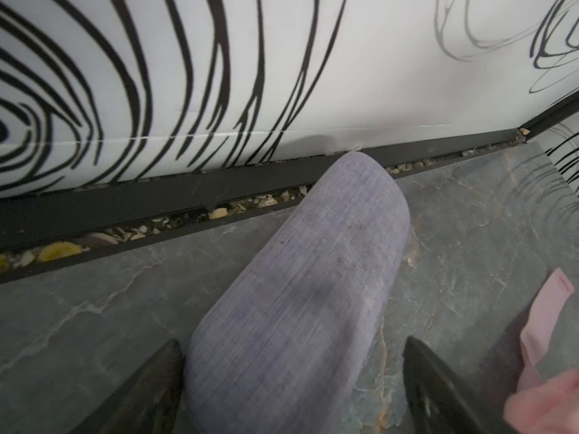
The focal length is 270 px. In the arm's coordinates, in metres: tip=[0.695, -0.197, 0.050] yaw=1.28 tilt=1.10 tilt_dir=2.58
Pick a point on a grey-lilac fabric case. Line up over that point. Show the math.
Grey-lilac fabric case: pixel (300, 286)
Spot straight below the gripper: (292, 353)
Offset right in the image ≈ 0.003 m
Offset up in the image ≈ 0.021 m
Image right, in the arm's axes = (cos(yaw), sin(yaw)) = (cos(1.28), sin(1.28)) = (0.287, 0.958)
Image up, in the arm's axes = (-sin(yaw), cos(yaw)) = (-0.958, 0.287)
Move = offset right * image right + offset up * image up = 0.003 * (0.287, 0.958) + 0.021 * (-0.958, 0.287) = (-0.019, 0.009) m
Target = tip + move = (0.695, -0.197) + (-0.019, 0.009) = (0.676, -0.188) m
Distance to move = sqrt((-0.019)^2 + 0.009^2) = 0.021 m
Already lined up (within 0.02 m)? 0.021 >= 0.02, so no
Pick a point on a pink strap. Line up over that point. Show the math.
Pink strap: pixel (543, 318)
Spot straight below the gripper: (292, 353)
Offset right in the image ≈ 0.285 m
Offset up in the image ≈ 0.036 m
Image right, in the arm's axes = (cos(yaw), sin(yaw)) = (cos(1.28), sin(1.28)) = (0.287, 0.958)
Image up, in the arm's axes = (-sin(yaw), cos(yaw)) = (-0.958, 0.287)
Move = offset right * image right + offset up * image up = 0.285 * (0.287, 0.958) + 0.036 * (-0.958, 0.287) = (0.047, 0.283) m
Target = tip + move = (0.695, -0.197) + (0.047, 0.283) = (0.742, 0.086) m
Distance to move = sqrt(0.047^2 + 0.283^2) = 0.287 m
Already lined up (within 0.02 m)? 0.287 >= 0.02, so no
